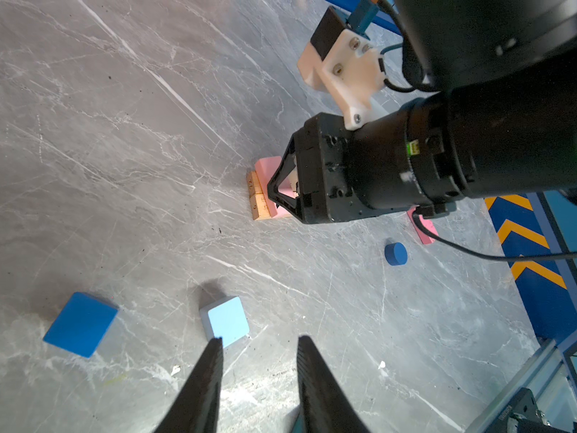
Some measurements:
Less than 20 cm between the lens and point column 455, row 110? yep
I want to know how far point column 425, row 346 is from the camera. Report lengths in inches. It's about 14.7 in away.
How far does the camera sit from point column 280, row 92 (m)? The depth is 0.343 m.
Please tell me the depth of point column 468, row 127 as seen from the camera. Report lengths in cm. 12.2 cm or so.
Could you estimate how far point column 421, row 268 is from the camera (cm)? 41.7 cm, roughly.
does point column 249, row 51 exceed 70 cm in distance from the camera nope
